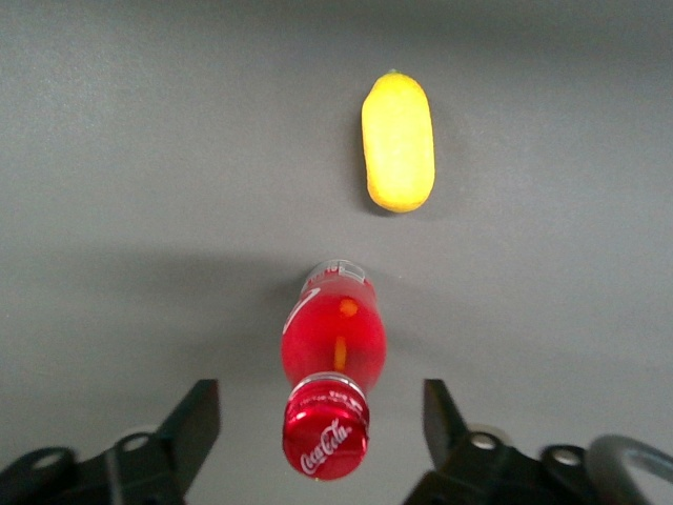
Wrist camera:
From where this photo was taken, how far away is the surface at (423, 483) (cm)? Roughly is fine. 8 cm
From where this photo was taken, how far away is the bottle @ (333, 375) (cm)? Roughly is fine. 14 cm
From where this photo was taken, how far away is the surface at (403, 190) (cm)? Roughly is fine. 25 cm
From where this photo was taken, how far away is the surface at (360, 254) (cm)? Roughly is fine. 30 cm
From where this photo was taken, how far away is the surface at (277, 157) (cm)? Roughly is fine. 29 cm
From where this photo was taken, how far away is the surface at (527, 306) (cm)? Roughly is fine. 30 cm
